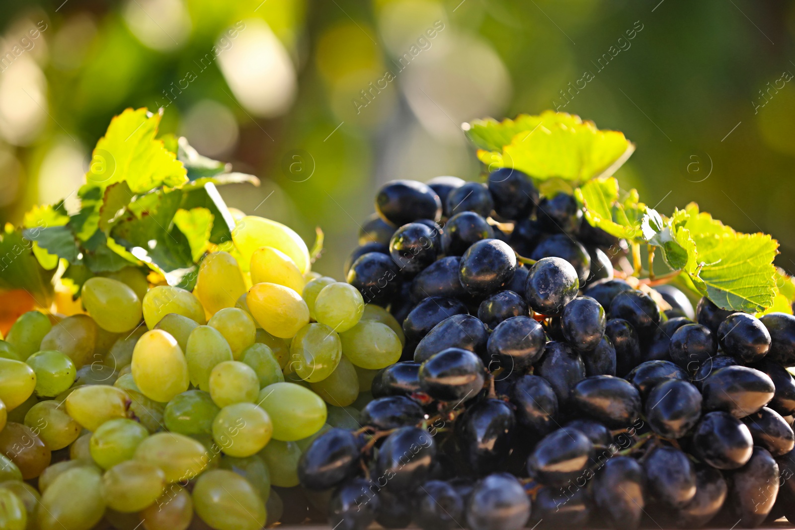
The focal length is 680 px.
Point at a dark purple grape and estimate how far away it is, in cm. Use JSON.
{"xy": [485, 434], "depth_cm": 21.7}
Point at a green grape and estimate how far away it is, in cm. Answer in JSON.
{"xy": [173, 455], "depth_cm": 21.3}
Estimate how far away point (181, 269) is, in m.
0.30
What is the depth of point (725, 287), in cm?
26.9
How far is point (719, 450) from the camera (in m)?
0.22
